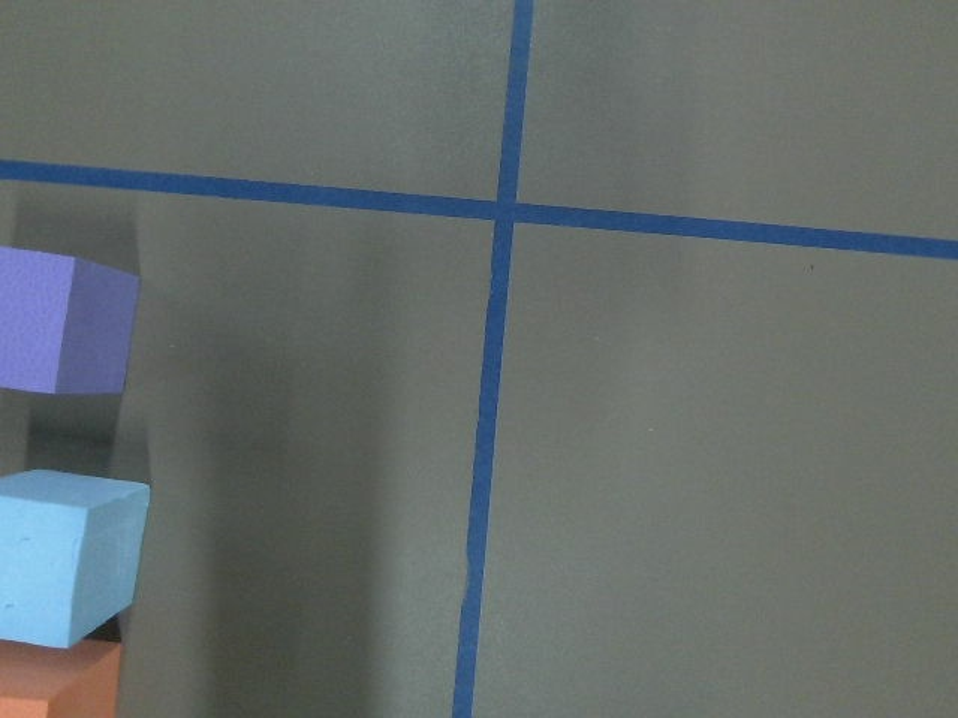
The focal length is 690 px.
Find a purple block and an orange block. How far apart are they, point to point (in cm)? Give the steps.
Purple block: at (68, 307), depth ≈ 29.7 cm
Orange block: at (45, 681), depth ≈ 30.8 cm
Difference in the image plane ≈ 16.8 cm
Depth difference = 30.8 - 29.7 = 1.1 cm
Distance = √(difference in the image plane² + depth difference²) = √(16.8² + 1.1²) = 16.8 cm
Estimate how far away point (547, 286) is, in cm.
35.9
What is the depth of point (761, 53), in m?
0.362
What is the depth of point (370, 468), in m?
0.356
